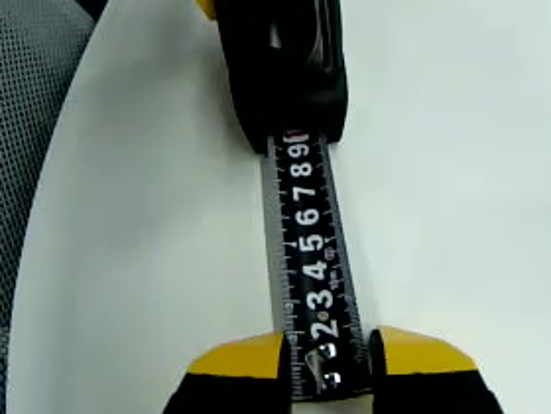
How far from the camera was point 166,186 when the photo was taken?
0.18 meters

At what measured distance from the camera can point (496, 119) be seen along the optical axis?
0.16 m

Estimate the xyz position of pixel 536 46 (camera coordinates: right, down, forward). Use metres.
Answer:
(0.141, -0.084, 0.181)

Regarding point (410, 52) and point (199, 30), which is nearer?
point (410, 52)

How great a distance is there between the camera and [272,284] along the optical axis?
14.7 cm

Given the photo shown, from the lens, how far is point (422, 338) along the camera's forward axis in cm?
9.9

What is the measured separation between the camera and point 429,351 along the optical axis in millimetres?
92

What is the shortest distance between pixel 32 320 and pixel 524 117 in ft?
0.78

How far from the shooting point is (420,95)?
0.18 m

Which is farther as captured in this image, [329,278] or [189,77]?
[189,77]

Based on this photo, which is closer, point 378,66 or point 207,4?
point 207,4

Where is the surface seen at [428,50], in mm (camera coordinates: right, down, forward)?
(77, -79, 191)

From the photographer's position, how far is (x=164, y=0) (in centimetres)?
25.6

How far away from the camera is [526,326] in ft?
0.40

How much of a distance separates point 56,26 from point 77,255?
171 millimetres

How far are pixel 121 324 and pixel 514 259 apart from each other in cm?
14.8

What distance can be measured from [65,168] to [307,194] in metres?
0.13

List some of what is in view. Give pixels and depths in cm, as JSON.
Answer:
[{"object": "blade", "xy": [304, 243], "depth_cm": 13.9}]
